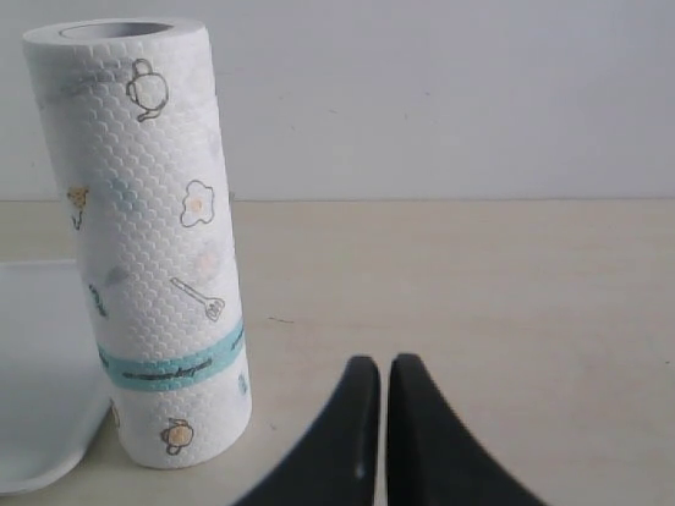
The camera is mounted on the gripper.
1. How should the gripper move laterally to back off from the tray at pixel (53, 379): to the right or to the left?
right
2. Does the claw lie to the left of the paper towel roll here? Answer yes or no.
no
3. Versus the tray at pixel (53, 379), is the paper towel roll closer or farther in camera depth?
closer
4. is the tray at pixel (53, 379) down or up from the paper towel roll in the frame
down
